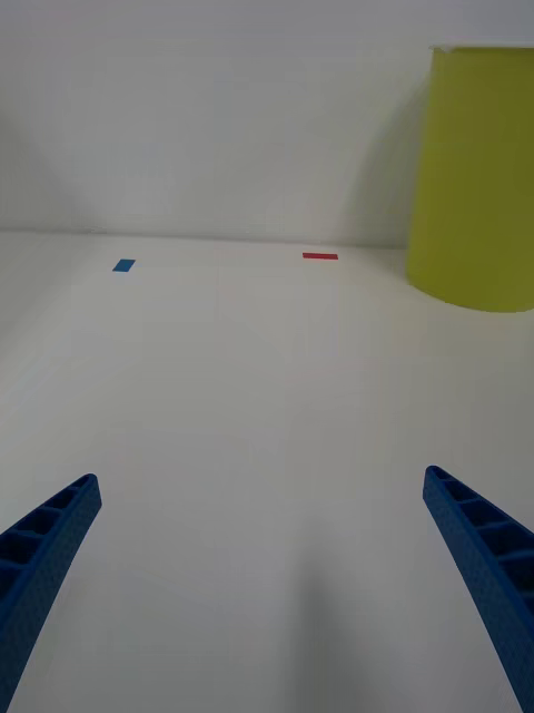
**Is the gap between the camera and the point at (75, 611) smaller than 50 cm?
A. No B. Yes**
B

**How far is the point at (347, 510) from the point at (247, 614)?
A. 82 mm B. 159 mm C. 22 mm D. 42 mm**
A

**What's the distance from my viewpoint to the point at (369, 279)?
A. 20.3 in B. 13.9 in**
A

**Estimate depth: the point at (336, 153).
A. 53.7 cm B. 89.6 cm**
A

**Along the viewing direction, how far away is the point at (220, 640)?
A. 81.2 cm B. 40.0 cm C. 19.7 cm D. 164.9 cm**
C

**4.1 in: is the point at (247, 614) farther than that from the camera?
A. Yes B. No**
A

